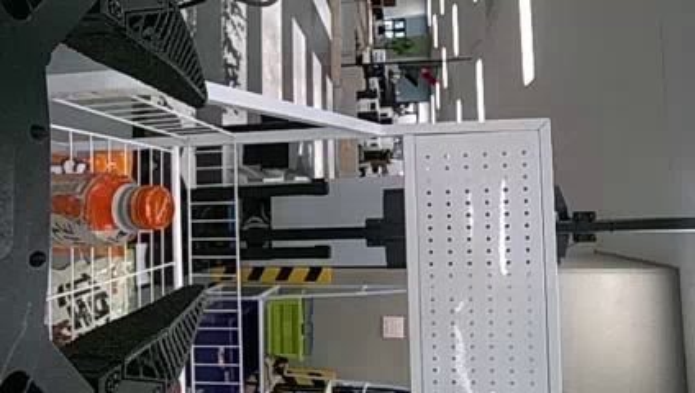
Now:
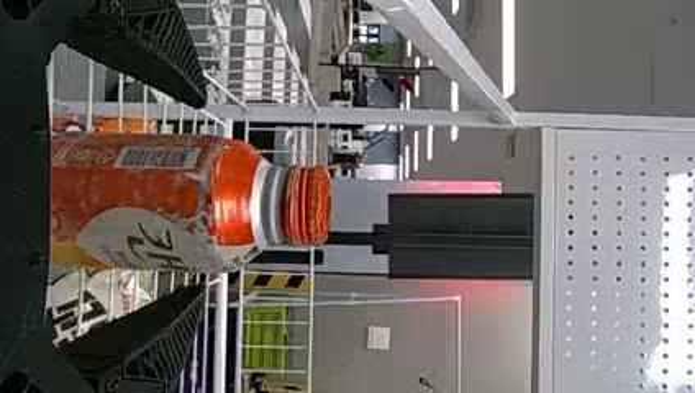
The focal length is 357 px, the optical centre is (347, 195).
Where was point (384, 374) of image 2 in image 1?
[400, 361]
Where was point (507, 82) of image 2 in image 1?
[527, 70]
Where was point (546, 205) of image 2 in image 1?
[409, 199]
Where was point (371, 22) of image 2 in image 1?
[396, 16]
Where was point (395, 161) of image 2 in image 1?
hidden
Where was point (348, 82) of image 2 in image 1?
[374, 80]
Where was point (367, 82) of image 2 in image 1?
[394, 78]
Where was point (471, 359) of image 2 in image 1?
hidden
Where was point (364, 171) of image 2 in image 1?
[395, 167]
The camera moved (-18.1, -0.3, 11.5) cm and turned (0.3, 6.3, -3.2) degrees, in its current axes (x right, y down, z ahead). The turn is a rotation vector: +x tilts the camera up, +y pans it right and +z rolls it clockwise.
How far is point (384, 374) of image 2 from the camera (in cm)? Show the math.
Match in image 1: (400, 361)
Lens distortion: small
Without the rotation = (400, 361) rotated by (-0.3, -6.3, 3.2) degrees = (351, 363)
Disparity in x = 351 - 384 = -33 px
Pixels from centre = 351 - 347 = 4 px
Depth = (focal length * move right - pixels from centre * move ahead) / disparity = (357 * (-18.1) - 4 * 11.5) / (-33) = (-6461.7 - 46) / (-33) = -6507.7 / (-33) = 197.2 cm
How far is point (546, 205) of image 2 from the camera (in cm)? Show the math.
Match in image 1: (409, 199)
Lens distortion: small
Without the rotation = (409, 199) rotated by (-0.3, -6.3, 3.2) degrees = (369, 203)
Disparity in x = 369 - 546 = -177 px
Pixels from centre = 369 - 347 = 22 px
Depth = (focal length * move right - pixels from centre * move ahead) / disparity = (357 * (-18.1) - 22 * 11.5) / (-177) = (-6461.7 - 253) / (-177) = -6714.7 / (-177) = 37.9 cm
